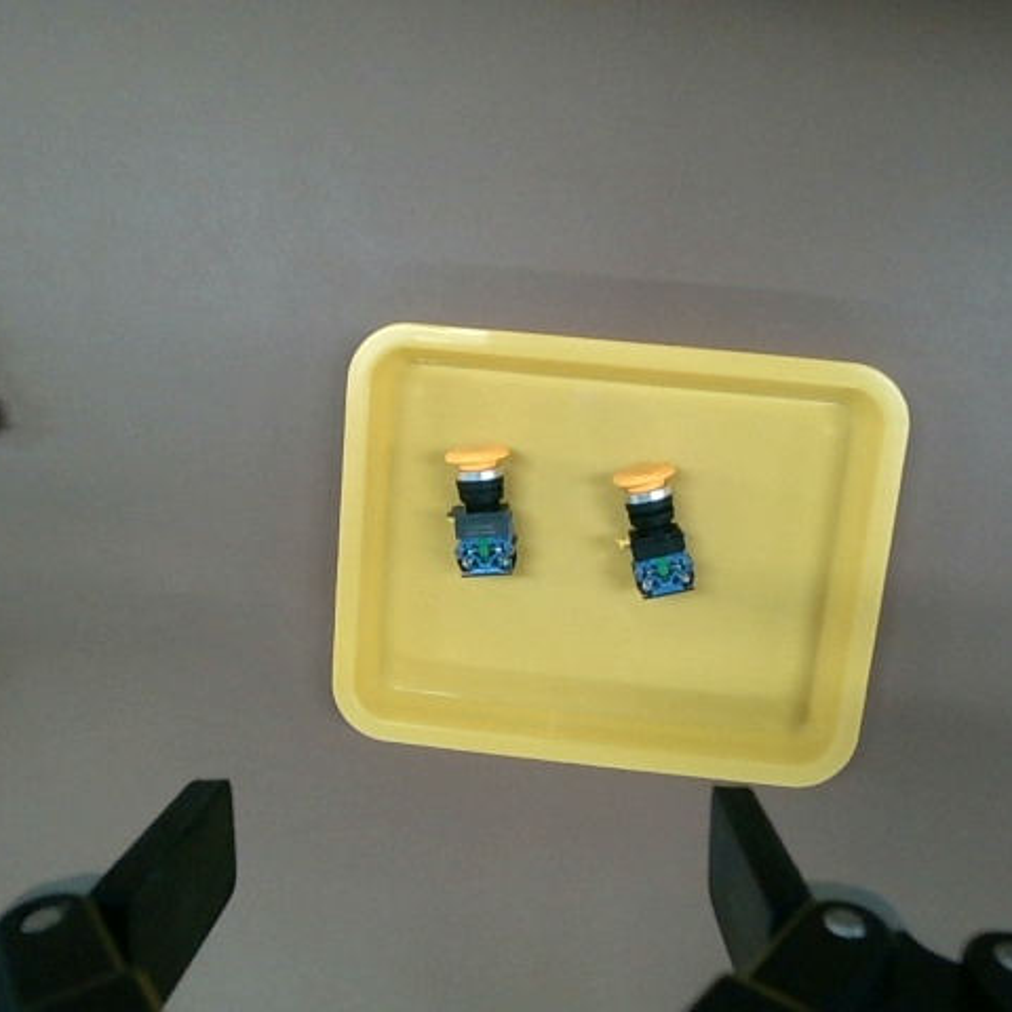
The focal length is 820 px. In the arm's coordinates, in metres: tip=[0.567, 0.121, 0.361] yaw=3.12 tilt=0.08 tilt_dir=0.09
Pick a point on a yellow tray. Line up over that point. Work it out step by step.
Yellow tray: pixel (591, 696)
Where the gripper would land: (558, 530)
Error right in the image ~ 0.020 m
Error up in the image ~ -0.112 m
Image right, in the arm's axes = (cos(yaw), sin(yaw)) = (cos(3.12), sin(3.12)) = (-1.000, 0.022)
Image up, in the arm's axes = (-sin(yaw), cos(yaw)) = (-0.022, -1.000)
Move = error right * image right + error up * image up = 0.020 * (-1.000, 0.022) + (-0.112) * (-0.022, -1.000) = (-0.018, 0.112) m
Goal = tip + move = (0.567, 0.121) + (-0.018, 0.112) = (0.549, 0.233) m
Length of the move = sqrt((-0.018)**2 + 0.112**2) = 0.113 m
Lined up already (within 0.02 m)? 0.113 >= 0.02, so no
